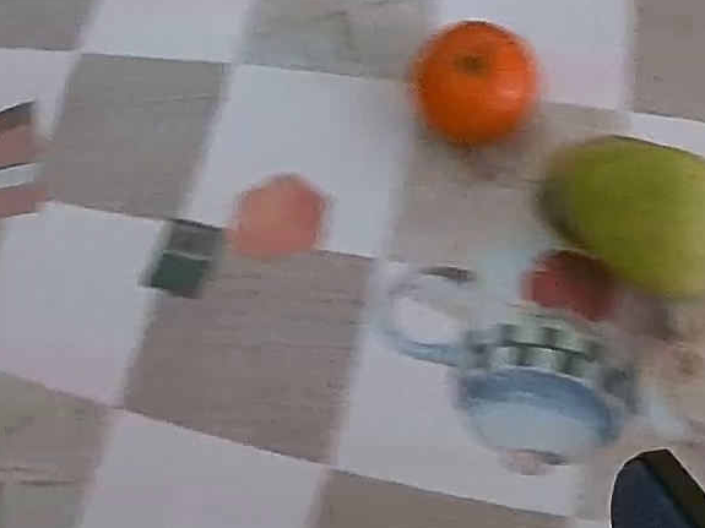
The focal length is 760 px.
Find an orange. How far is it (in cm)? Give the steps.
Location: (475, 79)
Opposite edges: (455, 26), (496, 140)
Apparent size = sqrt((496 - 455)^2 + (140 - 26)^2) = 121 px
Real size ≈ 3.6 cm
Depth = focal length * real size / apparent size = 760 * 3.6 / 121 = 22.6 cm
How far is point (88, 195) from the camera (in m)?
0.258
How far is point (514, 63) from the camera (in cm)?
20.7
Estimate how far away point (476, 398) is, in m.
0.198
